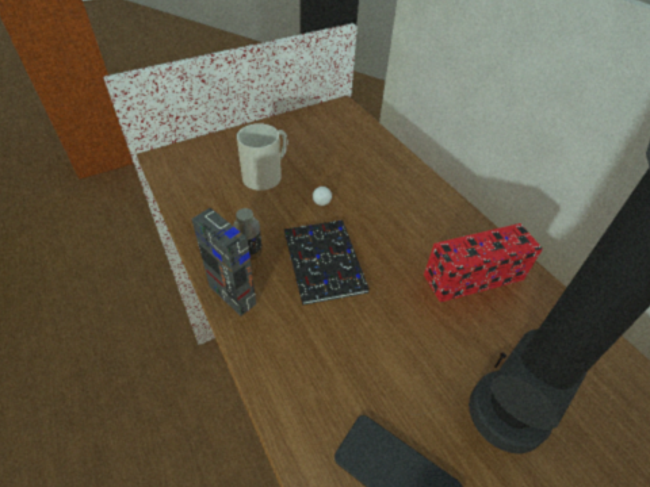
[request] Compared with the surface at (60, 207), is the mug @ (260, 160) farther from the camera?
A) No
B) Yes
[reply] A)
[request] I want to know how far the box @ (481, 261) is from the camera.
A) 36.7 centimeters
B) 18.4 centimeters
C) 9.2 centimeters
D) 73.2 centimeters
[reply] D)
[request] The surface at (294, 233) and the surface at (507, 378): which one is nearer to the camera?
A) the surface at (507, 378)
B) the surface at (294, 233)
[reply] A)
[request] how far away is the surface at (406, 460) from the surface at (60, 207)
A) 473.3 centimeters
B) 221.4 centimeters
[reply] B)
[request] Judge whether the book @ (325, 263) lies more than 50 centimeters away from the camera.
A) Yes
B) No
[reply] A)
